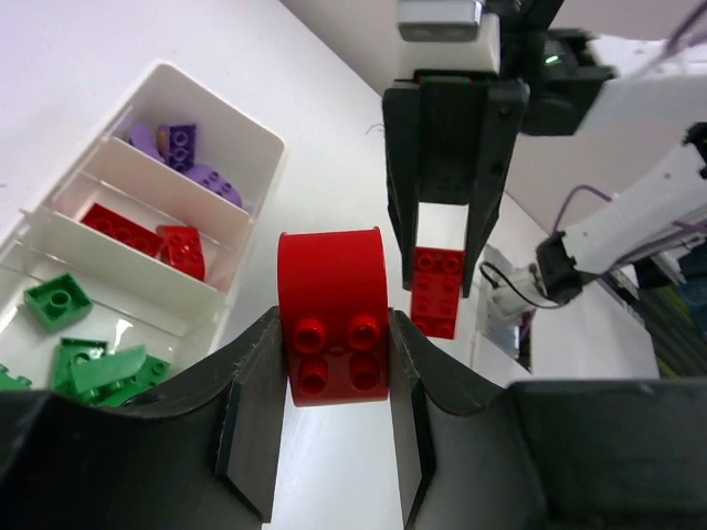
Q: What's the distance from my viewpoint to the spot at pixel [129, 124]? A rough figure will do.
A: 38 cm.
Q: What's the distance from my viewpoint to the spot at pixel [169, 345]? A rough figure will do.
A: 37 cm.
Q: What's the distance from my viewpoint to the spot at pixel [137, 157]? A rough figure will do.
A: 36 cm.
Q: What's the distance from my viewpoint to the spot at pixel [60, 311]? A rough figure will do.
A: 31 cm.
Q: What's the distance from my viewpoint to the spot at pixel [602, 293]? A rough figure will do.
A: 103 cm.
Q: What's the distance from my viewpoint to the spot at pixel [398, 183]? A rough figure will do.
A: 27 cm.
